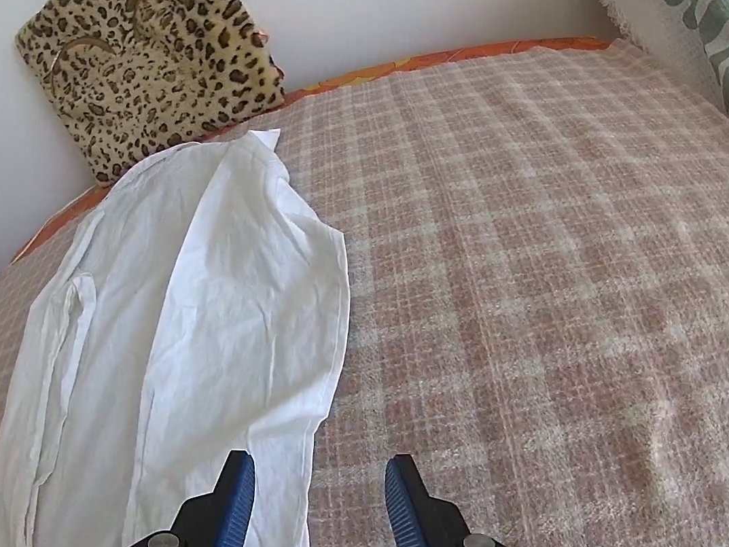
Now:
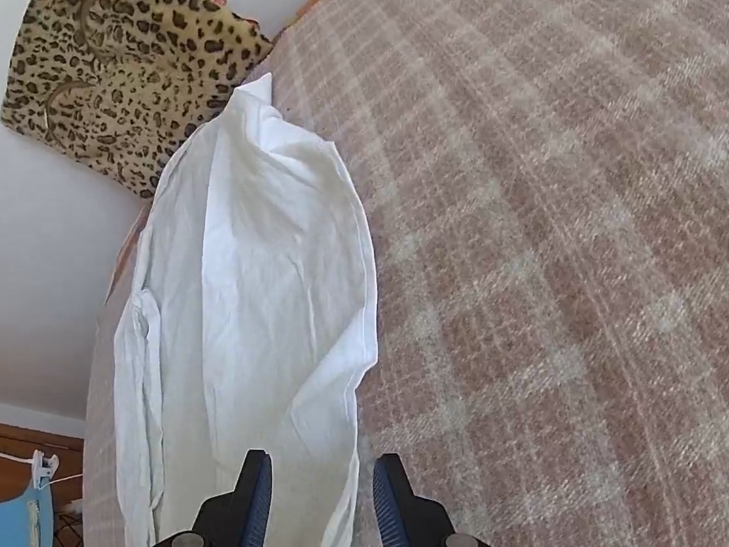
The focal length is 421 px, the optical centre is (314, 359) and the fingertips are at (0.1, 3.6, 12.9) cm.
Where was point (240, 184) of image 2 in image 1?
[236, 224]
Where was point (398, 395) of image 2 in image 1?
[337, 446]
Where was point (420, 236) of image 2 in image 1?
[384, 333]
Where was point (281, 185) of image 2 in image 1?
[278, 245]
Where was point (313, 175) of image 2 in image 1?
[310, 250]
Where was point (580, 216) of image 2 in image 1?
[509, 360]
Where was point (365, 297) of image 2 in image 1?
[331, 365]
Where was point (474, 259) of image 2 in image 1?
[424, 365]
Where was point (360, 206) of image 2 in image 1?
[347, 294]
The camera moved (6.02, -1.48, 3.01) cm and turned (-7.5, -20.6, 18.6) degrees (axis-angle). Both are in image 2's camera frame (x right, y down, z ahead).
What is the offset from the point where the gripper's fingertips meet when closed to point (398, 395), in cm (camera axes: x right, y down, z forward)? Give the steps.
In image 1: (337, 446)
Lens distortion: small
Corrected for the turn = (337, 446) rotated by (7.5, 20.6, -18.6) degrees = (515, 357)
Parallax in x = 515 - 398 = 117 px
Pixels from centre = 515 - 314 = 201 px
Depth = (focal length * move right - pixels from centre * move ahead) / parallax = (421 * 6.02 - 201 * 3.01) / 117 = (2534.42 - 605.01) / 117 = 1929.41 / 117 = 16.5 cm
Right of the camera = (x - centre x) * depth / focal length = (398 - 314) * 16.5 / 421 = 3.3 cm
Down from the camera = (y - centre y) * depth / focal length = (395 - 359) * 16.5 / 421 = 1.4 cm
From the fingertips = (right, down, depth) - fingertips = (3.3, 1.4, 16.5) - (0.1, 3.6, 12.9) = (3.2, -2.2, 3.6) cm
Between the fingers? no
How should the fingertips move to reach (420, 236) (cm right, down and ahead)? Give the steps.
In image 1: (384, 333)
Lens distortion: small
Corrected for the turn = (384, 333) rotated by (7.5, 20.6, -18.6) degrees = (534, 218)
Parallax in x = 534 - 420 = 114 px
Pixels from centre = 534 - 314 = 220 px
Depth = (focal length * move right - pixels from centre * move ahead) / parallax = (421 * 6.02 - 220 * 3.01) / 114 = (2534.42 - 662.2) / 114 = 1872.22 / 114 = 16.4 cm
Right of the camera ≈ 4.4 cm
Down from the camera ≈ -5.0 cm
From the fingertips = (right, down, depth) - fingertips = (4.4, -5.0, 16.4) - (0.1, 3.6, 12.9) = (4.3, -8.6, 3.5) cm
Between the fingers? no
